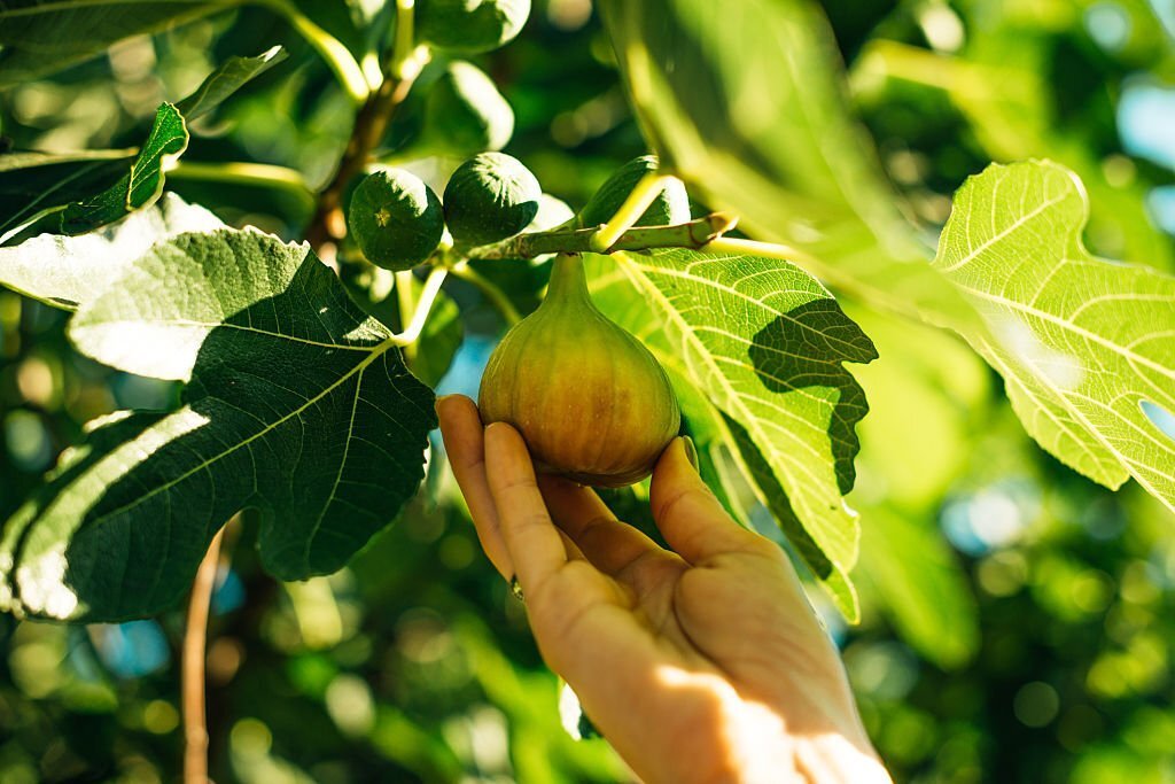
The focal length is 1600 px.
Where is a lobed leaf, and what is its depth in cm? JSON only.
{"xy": [770, 385], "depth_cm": 53.8}
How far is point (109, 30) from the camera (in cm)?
61.4
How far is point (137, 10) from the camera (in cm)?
61.7
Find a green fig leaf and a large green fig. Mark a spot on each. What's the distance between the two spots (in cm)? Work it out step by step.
Green fig leaf: at (134, 179), depth ≈ 49.5 cm
Large green fig: at (580, 389), depth ≈ 49.2 cm
Offset across the image ≈ 15.2 cm
Depth offset = 49.5 - 49.2 = 0.3 cm
Total distance = sqrt(offset across the image^2 + depth offset^2) = sqrt(15.2^2 + 0.3^2) = 15.2 cm
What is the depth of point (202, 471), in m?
0.508
